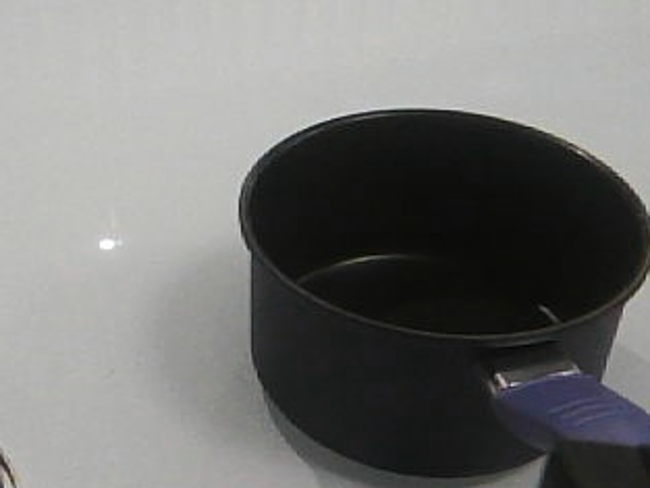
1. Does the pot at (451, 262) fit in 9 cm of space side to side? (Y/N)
N
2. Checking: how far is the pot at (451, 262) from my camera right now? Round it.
About 0.52 m
